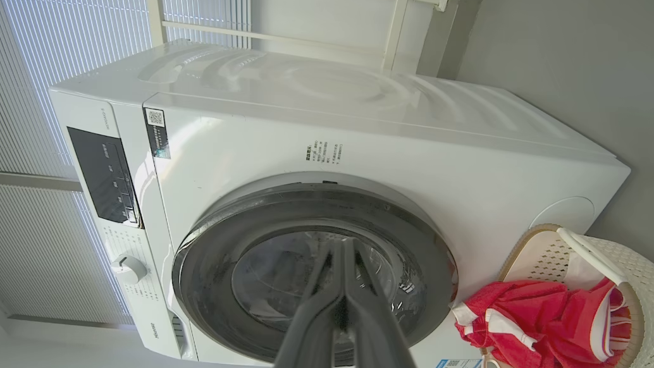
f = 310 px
Q: From the surface at column 228, row 342, how far is the surface at column 637, row 310?
A: 24.0in
Q: depth of the surface at column 400, row 306
A: 20.8in
Q: Tell me the distance from the camera to the surface at column 88, row 351.
A: 78.9in
Q: The surface at column 319, row 183 and the surface at column 462, row 346: distance?
A: 20.9in
Q: Give the depth of the surface at column 319, row 183 relative to the camera.
A: 16.0in
Q: I want the one farther from the camera, the surface at column 637, row 310 or the surface at column 462, row 346.
A: The surface at column 462, row 346
